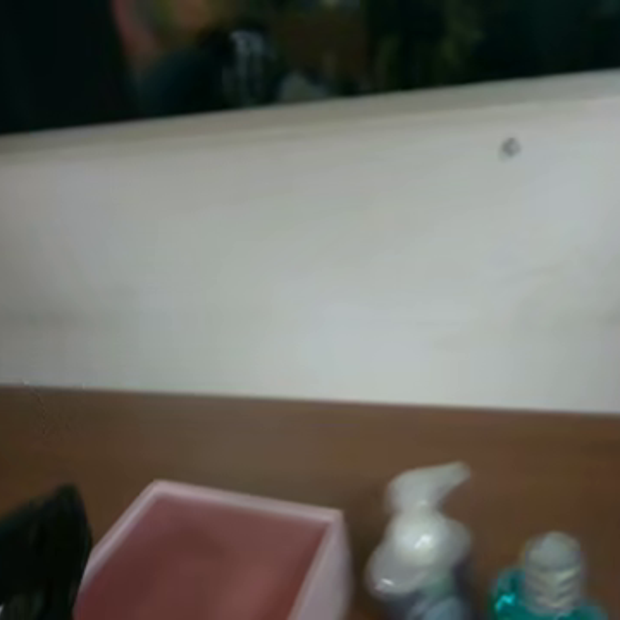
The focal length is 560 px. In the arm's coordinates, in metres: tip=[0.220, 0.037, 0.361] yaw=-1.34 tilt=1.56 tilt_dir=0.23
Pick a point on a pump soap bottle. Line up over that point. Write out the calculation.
Pump soap bottle: at (419, 570)
Going straight down, the gripper lands: below the image
Gap right in the image ≈ 0.014 m
Gap up in the image ≈ 0.209 m
Image right, in the arm's axes = (cos(yaw), sin(yaw)) = (cos(-1.34), sin(-1.34)) = (0.229, -0.973)
Image up, in the arm's axes = (-sin(yaw), cos(yaw)) = (0.973, 0.229)
Move = gap right × image right + gap up × image up = 0.014 × (0.229, -0.973) + 0.209 × (0.973, 0.229) = (0.207, 0.034) m
New position = tip + move = (0.220, 0.037) + (0.207, 0.034) = (0.427, 0.071) m
Distance to move = √(0.207² + 0.034²) = 0.210 m
Lined up to begin with (within 0.02 m)? 0.210 ≥ 0.02, so no
